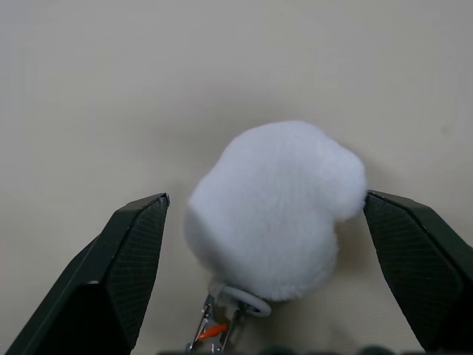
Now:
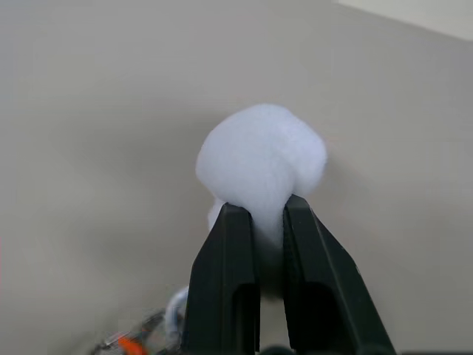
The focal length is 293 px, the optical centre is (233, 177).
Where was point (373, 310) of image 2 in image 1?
on the gripper
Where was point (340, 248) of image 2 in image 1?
on the gripper
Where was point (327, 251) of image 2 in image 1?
on the gripper
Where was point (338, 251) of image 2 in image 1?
on the gripper
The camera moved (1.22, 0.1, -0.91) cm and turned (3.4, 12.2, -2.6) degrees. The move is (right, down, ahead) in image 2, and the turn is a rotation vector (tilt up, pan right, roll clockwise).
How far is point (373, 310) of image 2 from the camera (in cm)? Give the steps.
In image 1: it moves with the camera, so can't triangulate
Depth by eye ~ 5.7 cm
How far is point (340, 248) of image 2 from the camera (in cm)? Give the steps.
In image 1: it moves with the camera, so can't triangulate
Depth by eye ~ 6.6 cm
